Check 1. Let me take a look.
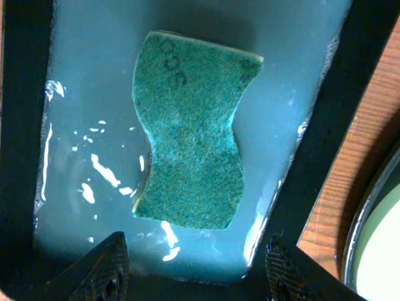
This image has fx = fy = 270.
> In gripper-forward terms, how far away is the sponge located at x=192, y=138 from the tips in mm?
87 mm
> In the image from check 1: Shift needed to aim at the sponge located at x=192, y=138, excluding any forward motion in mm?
left by 3 mm and up by 4 mm
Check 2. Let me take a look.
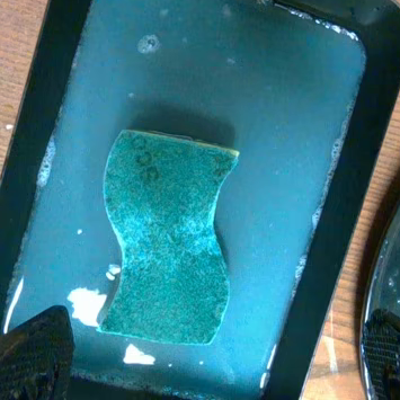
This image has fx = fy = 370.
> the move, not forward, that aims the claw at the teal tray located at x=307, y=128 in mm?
right by 58 mm and up by 9 mm
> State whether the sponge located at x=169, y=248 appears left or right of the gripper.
left
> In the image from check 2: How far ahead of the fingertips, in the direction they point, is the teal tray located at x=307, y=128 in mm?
160 mm
